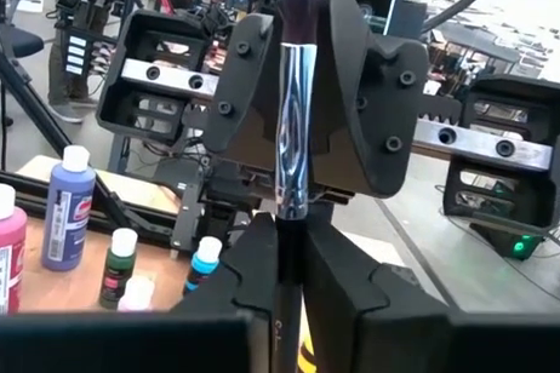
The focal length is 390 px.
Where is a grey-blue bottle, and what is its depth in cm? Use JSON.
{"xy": [74, 177], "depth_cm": 45.6}
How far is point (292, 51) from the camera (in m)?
0.089
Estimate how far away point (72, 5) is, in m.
1.765
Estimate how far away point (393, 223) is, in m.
3.065
